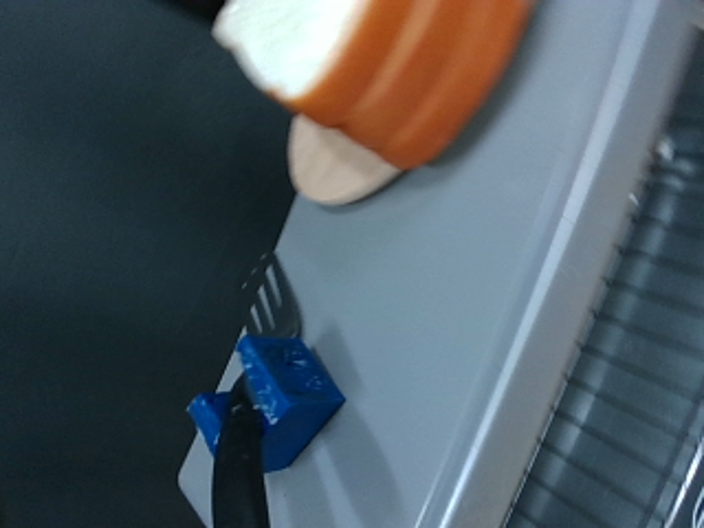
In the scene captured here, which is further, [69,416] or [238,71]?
[69,416]

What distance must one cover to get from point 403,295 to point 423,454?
6.9cm

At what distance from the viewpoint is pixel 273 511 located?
1.058ft

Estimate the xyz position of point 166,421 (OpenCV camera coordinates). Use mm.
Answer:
(-186, 149, 636)

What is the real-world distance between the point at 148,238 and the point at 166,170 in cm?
5.9

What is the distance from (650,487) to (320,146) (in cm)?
24.6

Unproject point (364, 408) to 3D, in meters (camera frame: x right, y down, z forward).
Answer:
(0.000, 0.064, 0.298)

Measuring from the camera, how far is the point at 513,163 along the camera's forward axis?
0.896 feet

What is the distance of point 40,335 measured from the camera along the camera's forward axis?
1.755 ft

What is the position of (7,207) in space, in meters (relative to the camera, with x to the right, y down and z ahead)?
(-0.247, -0.038, 0.471)

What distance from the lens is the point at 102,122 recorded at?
0.466 m

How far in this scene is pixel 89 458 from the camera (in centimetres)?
62.7

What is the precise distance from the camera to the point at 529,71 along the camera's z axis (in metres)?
0.281

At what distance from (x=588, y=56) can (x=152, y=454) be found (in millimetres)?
556

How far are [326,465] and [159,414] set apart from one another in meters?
0.370

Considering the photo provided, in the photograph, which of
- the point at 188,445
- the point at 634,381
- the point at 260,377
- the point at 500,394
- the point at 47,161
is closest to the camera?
the point at 500,394

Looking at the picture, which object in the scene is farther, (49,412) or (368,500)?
(49,412)

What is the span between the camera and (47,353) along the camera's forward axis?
546 mm

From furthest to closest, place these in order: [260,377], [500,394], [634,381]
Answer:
[634,381], [260,377], [500,394]

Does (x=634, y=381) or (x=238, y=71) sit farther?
(x=238, y=71)

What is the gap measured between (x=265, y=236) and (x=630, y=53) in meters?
0.366

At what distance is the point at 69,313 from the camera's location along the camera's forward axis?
0.534 metres

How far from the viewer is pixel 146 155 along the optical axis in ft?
1.603
